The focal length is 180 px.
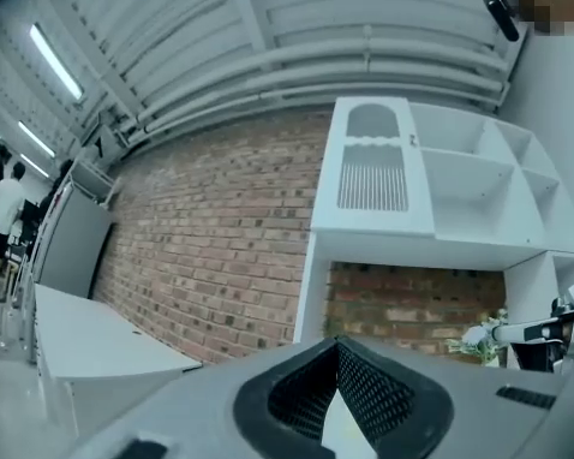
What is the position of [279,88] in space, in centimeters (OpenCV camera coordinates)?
(-10.9, -111.0, 128.0)

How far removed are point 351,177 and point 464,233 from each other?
1.716 feet

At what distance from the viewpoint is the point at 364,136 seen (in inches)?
21.72

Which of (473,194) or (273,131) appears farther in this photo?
(273,131)

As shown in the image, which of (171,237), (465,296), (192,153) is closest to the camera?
(465,296)

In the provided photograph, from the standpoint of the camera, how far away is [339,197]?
0.447 m

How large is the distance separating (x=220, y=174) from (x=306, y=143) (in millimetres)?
595

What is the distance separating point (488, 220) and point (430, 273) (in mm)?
352

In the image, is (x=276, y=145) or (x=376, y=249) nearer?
(x=376, y=249)

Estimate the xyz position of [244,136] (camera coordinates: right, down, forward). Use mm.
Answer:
(-343, -707, 1351)

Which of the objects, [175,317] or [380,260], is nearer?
[380,260]

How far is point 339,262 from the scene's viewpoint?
68.4cm

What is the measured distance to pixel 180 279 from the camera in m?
0.938

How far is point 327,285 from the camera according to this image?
2.175 ft

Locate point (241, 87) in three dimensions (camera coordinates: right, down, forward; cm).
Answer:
(-39.7, -110.8, 127.3)

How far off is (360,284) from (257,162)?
0.929 m

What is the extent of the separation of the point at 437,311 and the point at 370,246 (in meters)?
0.396

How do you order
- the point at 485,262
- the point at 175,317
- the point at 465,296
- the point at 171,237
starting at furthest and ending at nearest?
1. the point at 171,237
2. the point at 175,317
3. the point at 465,296
4. the point at 485,262

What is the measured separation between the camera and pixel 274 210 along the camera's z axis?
35.92 inches

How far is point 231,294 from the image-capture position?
78.9 cm

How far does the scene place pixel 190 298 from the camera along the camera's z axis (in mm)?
861

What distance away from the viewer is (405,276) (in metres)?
0.567

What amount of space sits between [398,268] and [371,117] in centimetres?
59.7
